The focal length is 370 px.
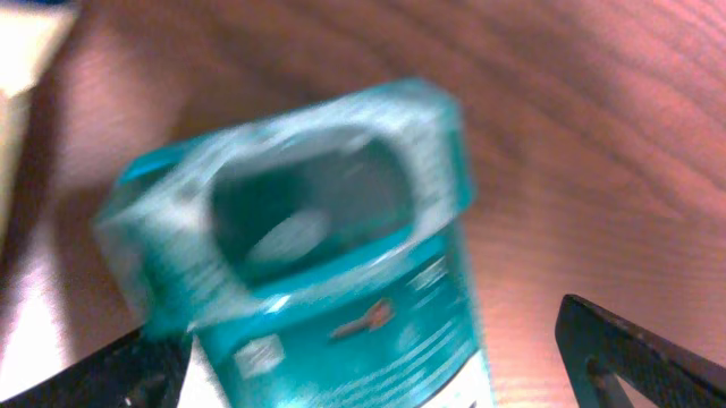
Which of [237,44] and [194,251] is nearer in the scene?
[194,251]

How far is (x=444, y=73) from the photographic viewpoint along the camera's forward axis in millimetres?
117

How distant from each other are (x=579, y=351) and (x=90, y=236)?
12.0 centimetres

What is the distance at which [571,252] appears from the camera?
0.148 metres

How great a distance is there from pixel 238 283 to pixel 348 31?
75 millimetres

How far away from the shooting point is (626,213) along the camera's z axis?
0.514 feet

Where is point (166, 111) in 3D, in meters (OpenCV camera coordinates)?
(-0.048, -0.023, 0.091)

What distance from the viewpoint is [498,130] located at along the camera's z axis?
0.418 feet

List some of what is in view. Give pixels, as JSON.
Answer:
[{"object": "teal bottle", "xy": [306, 227]}]

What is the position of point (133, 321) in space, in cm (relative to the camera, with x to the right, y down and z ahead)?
(-5.8, 3.1, 9.4)

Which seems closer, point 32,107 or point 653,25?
point 32,107

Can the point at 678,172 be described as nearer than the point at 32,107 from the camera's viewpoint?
No

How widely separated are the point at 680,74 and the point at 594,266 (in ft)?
0.299

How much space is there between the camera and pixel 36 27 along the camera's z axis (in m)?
0.072

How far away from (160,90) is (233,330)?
61 mm

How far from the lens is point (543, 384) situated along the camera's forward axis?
6.00 inches

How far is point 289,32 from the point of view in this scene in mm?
99

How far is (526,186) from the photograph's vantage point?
0.443 feet
